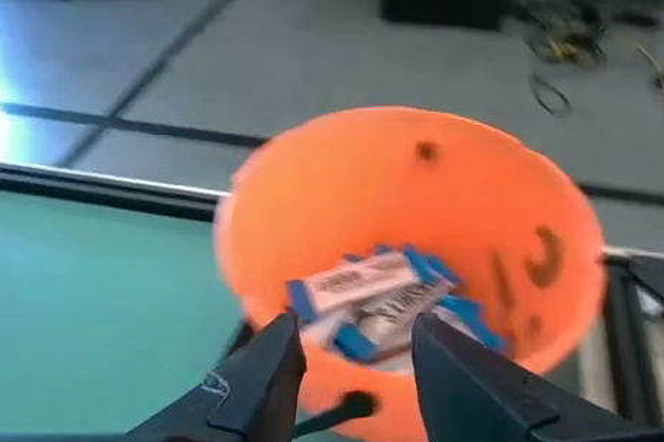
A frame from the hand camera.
forward distance from fingertips along the approach axis to the orange bucket at <351, 181> = 0.200 m
